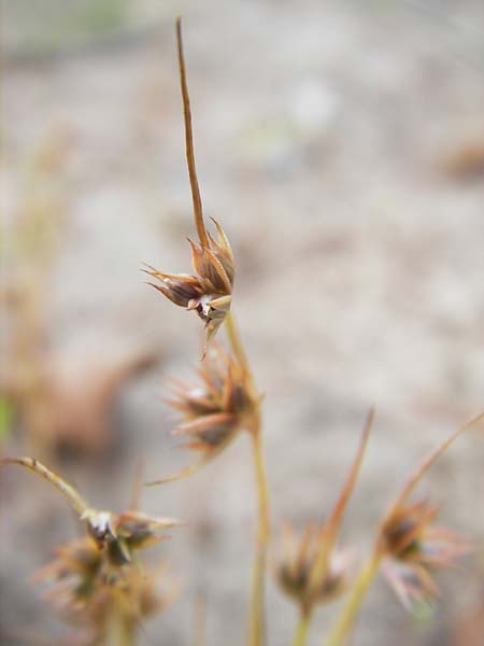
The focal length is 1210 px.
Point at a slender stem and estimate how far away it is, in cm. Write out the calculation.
Pixel: (189, 141)
Edges: (176, 20), (202, 244)
Size in the image = √((202 - 176)² + (244 - 20)²) = 226 px
Real size ≈ 1.3 cm
Distance from the camera = focal length · real size / size in the image = 1210 · 1.3 / 226 = 7.0 cm
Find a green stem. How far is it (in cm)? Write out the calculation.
Pixel: (260, 499)
Edges: (228, 311), (264, 641)
Size in the image = √((264 - 228)² + (641 - 311)²) = 332 px
Real size ≈ 2.5 cm
Distance from the camera = focal length · real size / size in the image = 1210 · 2.5 / 332 = 9.1 cm
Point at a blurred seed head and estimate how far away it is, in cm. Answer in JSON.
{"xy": [98, 589], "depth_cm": 9.1}
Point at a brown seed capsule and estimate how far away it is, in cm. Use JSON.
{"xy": [213, 408], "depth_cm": 8.8}
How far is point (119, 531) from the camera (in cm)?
8.2
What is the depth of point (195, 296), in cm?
7.5
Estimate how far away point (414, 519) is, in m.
0.093
